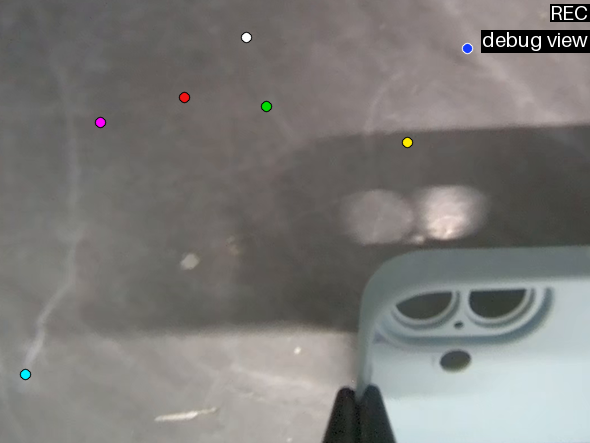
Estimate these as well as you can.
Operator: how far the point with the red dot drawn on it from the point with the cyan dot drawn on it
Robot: approx 0.094 metres
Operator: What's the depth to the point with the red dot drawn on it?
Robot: I'd estimate 0.093 metres.
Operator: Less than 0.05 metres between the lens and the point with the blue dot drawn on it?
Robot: no
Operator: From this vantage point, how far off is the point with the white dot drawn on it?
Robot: It's about 0.086 metres away.
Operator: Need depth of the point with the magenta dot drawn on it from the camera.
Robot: Maybe 0.097 metres.
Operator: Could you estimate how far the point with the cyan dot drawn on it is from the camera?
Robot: Approximately 0.130 metres.
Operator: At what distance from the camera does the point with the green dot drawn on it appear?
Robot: It's about 0.092 metres away.
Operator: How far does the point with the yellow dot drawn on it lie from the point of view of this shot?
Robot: Around 0.092 metres.
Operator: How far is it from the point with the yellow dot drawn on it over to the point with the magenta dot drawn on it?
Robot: Close to 0.073 metres.
